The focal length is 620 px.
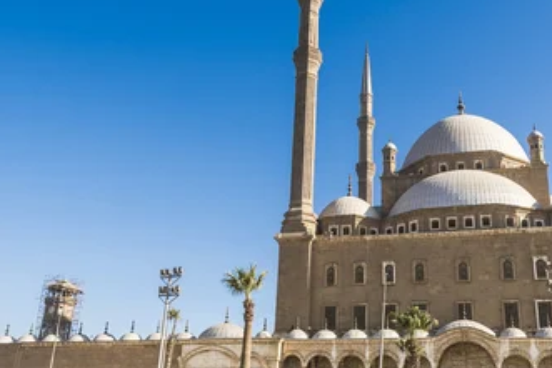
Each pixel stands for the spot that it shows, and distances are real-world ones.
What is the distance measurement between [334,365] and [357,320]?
4.57 metres

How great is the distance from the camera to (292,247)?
45331mm

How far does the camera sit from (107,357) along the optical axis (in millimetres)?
45678

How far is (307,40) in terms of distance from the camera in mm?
48542

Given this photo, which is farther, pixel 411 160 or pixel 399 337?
pixel 411 160

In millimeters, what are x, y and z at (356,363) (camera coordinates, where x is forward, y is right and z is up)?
(39350, 5157, -11551)

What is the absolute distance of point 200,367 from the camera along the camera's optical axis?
4174cm

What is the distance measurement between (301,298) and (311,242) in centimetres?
417

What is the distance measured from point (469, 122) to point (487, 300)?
749 inches

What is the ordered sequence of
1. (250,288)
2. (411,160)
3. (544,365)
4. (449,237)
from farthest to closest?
1. (411,160)
2. (449,237)
3. (544,365)
4. (250,288)

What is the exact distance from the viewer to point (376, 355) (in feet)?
127

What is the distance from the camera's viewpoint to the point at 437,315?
40.7 meters

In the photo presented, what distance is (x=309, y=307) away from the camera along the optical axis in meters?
44.0

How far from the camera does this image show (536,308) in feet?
127

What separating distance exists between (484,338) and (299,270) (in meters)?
14.2

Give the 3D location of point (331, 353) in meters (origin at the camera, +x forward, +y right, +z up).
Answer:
(39.50, 3.56, -10.90)

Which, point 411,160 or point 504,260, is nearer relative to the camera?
point 504,260

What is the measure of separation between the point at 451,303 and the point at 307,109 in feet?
58.1

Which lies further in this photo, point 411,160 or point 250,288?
point 411,160

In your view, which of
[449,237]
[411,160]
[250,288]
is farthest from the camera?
[411,160]

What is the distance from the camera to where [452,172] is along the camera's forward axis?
47.5 metres

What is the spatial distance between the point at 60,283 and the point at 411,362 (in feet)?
129

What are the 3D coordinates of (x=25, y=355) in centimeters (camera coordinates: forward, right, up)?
(4839, -1827, -1274)
